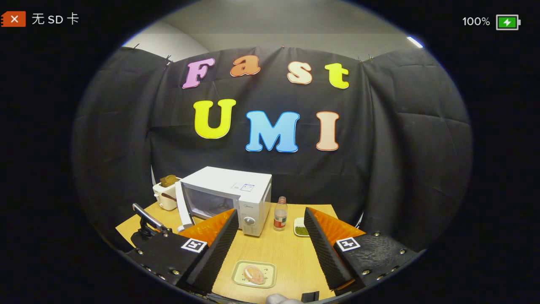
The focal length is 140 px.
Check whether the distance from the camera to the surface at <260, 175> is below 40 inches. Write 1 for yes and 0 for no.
1

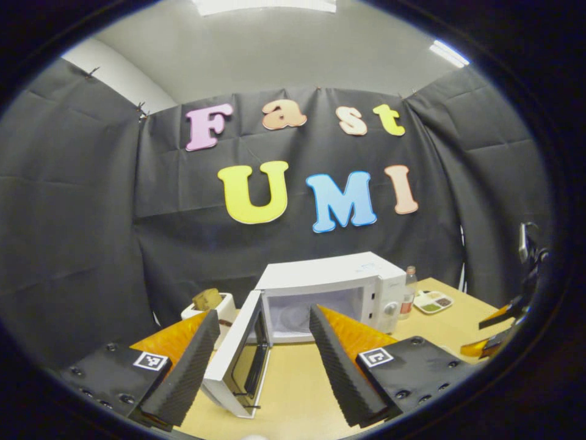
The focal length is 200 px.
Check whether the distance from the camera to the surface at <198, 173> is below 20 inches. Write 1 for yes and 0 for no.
0

